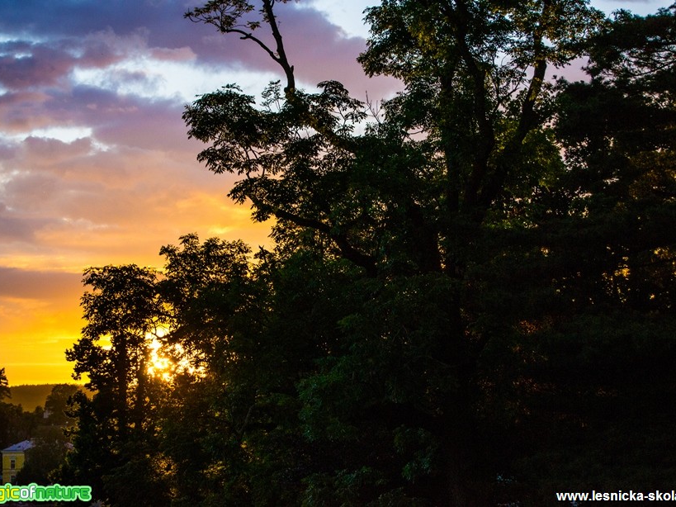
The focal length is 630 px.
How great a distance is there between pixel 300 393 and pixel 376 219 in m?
5.06

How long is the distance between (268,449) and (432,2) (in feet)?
45.2

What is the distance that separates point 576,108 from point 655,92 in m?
1.71

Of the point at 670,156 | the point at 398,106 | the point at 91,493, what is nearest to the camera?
the point at 670,156

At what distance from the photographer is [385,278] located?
16.2 metres

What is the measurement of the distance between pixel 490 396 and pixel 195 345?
493 inches

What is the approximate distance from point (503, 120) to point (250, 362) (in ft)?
34.2

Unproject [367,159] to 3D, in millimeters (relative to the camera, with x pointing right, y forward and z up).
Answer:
(757, 16100, 2397)

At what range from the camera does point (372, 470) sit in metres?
16.9

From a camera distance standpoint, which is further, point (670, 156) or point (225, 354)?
point (225, 354)

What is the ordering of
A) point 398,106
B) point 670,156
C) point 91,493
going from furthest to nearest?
point 91,493, point 398,106, point 670,156

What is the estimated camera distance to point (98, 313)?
107ft

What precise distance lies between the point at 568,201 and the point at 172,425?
50.8 ft

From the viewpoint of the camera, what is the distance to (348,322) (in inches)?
590

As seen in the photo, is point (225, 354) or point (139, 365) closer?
point (225, 354)

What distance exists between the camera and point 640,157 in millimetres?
15527

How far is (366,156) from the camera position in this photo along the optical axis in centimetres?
1621

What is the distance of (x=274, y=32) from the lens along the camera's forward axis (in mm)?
20379

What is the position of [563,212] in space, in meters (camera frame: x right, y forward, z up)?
(6.75, 19.01, 1.23)

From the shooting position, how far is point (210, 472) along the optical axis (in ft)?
69.9

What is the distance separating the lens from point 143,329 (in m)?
32.1

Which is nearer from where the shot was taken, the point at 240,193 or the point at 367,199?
the point at 367,199

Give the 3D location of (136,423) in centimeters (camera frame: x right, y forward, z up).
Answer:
(-1041, 3224, -876)
